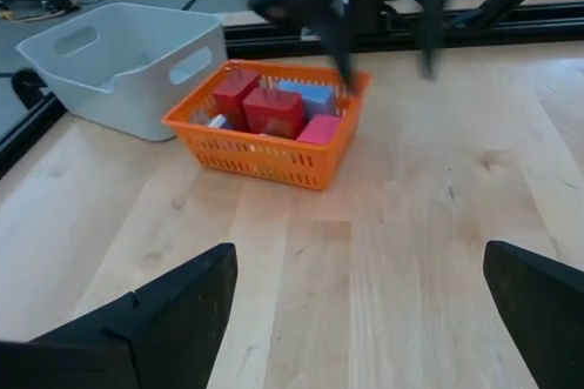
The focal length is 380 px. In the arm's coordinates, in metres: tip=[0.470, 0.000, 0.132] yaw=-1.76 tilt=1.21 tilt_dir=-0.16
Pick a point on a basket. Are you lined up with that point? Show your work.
Basket: at (275, 159)
Where the gripper would land if lowered straight down: below the image
Gap right in the image ≈ -0.057 m
Gap up in the image ≈ 0.174 m
Image right, in the arm's axes = (cos(yaw), sin(yaw)) = (cos(-1.76), sin(-1.76)) = (-0.188, -0.982)
Image up, in the arm's axes = (-sin(yaw), cos(yaw)) = (0.982, -0.188)
Move = gap right × image right + gap up × image up = -0.057 × (-0.188, -0.982) + 0.174 × (0.982, -0.188) = (0.182, 0.023) m
New position = tip + move = (0.470, 0.000) + (0.182, 0.023) = (0.652, 0.023) m
Distance to move = √(0.182² + 0.023²) = 0.183 m
Lined up (within 0.02 m)? 0.183 ≥ 0.02, so no
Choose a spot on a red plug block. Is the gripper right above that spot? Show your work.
Red plug block: at (272, 106)
Where the gripper would land if lowered straight down: below the image
Gap right in the image ≈ -0.060 m
Gap up in the image ≈ 0.220 m
Image right, in the arm's axes = (cos(yaw), sin(yaw)) = (cos(-1.76), sin(-1.76)) = (-0.188, -0.982)
Image up, in the arm's axes = (-sin(yaw), cos(yaw)) = (0.982, -0.188)
Move = gap right × image right + gap up × image up = -0.060 × (-0.188, -0.982) + 0.220 × (0.982, -0.188) = (0.227, 0.018) m
New position = tip + move = (0.470, 0.000) + (0.227, 0.018) = (0.697, 0.018) m
Distance to move = √(0.227² + 0.018²) = 0.228 m
Lined up (within 0.02 m)? 0.228 ≥ 0.02, so no
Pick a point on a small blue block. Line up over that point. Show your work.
Small blue block: at (319, 102)
Where the gripper would land if lowered straight down: below the image
Gap right in the image ≈ -0.020 m
Gap up in the image ≈ 0.228 m
Image right, in the arm's axes = (cos(yaw), sin(yaw)) = (cos(-1.76), sin(-1.76)) = (-0.188, -0.982)
Image up, in the arm's axes = (-sin(yaw), cos(yaw)) = (0.982, -0.188)
Move = gap right × image right + gap up × image up = -0.020 × (-0.188, -0.982) + 0.228 × (0.982, -0.188) = (0.228, -0.023) m
New position = tip + move = (0.470, 0.000) + (0.228, -0.023) = (0.698, -0.023) m
Distance to move = √(0.228² + (-0.023)²) = 0.229 m
Already lined up (within 0.02 m)? 0.229 ≥ 0.02, so no
